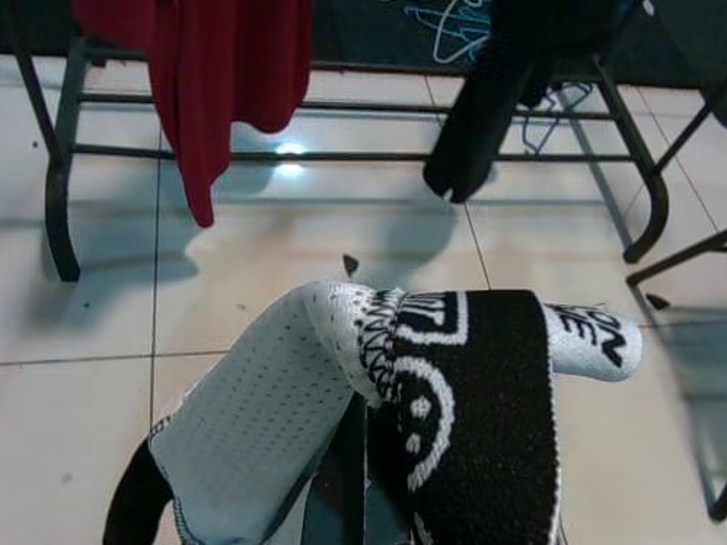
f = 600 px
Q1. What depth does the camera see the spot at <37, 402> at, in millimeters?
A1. Looks like 803 mm.

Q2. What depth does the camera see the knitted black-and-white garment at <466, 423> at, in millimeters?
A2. Looks like 62 mm.

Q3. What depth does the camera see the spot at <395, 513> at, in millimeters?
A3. Looks like 68 mm.

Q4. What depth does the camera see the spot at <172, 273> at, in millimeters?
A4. Looks like 943 mm.

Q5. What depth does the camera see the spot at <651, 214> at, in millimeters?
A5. Looks like 1064 mm.

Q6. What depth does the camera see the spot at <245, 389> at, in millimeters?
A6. Looks like 114 mm.

